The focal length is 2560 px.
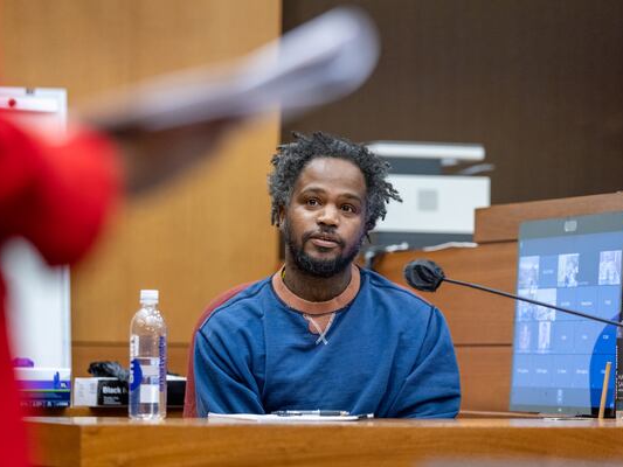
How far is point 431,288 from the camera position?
191 inches

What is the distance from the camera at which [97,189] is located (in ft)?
3.82

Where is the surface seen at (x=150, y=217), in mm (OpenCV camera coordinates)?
(-616, -60, 9771)

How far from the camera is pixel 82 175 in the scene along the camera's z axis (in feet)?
3.80

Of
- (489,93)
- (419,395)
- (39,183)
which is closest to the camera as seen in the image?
(39,183)

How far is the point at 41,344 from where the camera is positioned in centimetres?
874

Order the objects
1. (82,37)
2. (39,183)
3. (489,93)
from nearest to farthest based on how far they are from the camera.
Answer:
(39,183)
(82,37)
(489,93)

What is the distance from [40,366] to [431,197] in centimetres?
158

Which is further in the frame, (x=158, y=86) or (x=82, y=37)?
(x=82, y=37)

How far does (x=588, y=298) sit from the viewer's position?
5499 millimetres

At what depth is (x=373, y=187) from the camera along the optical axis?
5.49m

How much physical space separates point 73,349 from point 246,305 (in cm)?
452

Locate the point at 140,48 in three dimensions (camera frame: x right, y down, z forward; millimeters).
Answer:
(-662, -719, 9927)

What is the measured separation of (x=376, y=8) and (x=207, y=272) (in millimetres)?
2047

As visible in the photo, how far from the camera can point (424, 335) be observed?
201 inches

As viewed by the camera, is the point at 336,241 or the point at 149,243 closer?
the point at 336,241

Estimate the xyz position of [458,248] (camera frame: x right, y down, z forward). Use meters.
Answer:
(0.39, 0.04, 6.76)

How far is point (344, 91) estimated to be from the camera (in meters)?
1.12

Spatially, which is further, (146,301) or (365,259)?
(365,259)

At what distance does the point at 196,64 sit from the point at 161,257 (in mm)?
789

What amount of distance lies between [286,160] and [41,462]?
2253 millimetres

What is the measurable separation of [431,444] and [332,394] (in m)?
1.32

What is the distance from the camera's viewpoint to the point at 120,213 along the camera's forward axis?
1.19 meters
